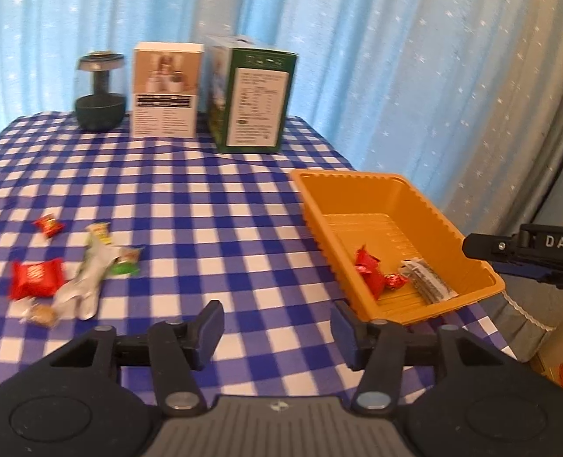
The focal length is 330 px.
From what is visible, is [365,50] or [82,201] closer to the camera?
[82,201]

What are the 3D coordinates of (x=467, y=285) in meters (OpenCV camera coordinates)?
(0.251, 0.078, 0.386)

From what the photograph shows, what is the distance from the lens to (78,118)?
573mm

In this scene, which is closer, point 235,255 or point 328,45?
point 235,255

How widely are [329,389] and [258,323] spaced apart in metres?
0.100

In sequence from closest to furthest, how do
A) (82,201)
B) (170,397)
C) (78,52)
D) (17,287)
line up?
(170,397), (17,287), (82,201), (78,52)

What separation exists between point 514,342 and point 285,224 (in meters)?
1.210

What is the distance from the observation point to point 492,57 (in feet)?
2.608

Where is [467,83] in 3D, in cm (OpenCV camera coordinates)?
(60.2, -46.8, 85.4)

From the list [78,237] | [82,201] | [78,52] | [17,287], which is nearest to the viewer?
[17,287]

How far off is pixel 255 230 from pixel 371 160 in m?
0.698

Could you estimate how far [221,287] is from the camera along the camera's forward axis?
354 mm

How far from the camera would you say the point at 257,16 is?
0.767 metres

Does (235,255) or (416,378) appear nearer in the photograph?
(416,378)

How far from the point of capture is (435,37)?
747 millimetres

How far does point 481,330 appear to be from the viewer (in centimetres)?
36.1

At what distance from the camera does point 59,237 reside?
0.350 meters

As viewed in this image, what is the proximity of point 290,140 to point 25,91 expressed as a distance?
917 millimetres

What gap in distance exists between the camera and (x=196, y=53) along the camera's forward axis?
1.765 feet

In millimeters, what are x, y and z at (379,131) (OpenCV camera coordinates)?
(307, -302, 957)

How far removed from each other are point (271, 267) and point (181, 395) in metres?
0.334

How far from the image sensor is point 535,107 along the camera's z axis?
83.3 cm

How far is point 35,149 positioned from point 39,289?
39.9cm
